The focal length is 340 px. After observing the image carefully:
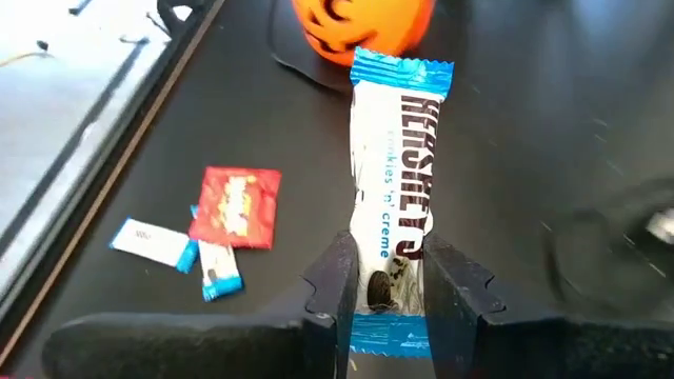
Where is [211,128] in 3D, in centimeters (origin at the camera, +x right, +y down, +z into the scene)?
(-15.1, -7.5, 39.9)

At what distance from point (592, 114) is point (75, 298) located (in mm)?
537

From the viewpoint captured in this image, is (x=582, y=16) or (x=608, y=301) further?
(x=582, y=16)

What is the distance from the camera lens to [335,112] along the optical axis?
1.274ft

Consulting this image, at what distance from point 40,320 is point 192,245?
15.1cm

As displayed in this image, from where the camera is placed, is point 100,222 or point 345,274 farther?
point 100,222

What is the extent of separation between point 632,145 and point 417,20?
0.245 metres

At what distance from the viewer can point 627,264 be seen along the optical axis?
0.271m

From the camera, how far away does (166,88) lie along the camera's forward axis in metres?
0.442

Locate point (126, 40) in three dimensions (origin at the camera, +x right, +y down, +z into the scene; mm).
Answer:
(-1210, -865, 1914)

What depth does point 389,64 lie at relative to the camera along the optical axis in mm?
126

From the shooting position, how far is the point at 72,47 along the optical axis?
1.946 meters

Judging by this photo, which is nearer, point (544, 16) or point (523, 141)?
point (523, 141)

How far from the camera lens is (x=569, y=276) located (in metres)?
0.272

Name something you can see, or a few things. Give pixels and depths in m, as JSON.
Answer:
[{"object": "red packet", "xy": [239, 205], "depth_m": 0.326}, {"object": "slim white-and-blue candy bar", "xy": [399, 179], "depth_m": 0.113}]

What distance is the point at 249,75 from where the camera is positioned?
1.435 feet

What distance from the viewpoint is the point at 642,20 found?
15.82 inches

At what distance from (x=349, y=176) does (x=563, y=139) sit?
21.6 centimetres
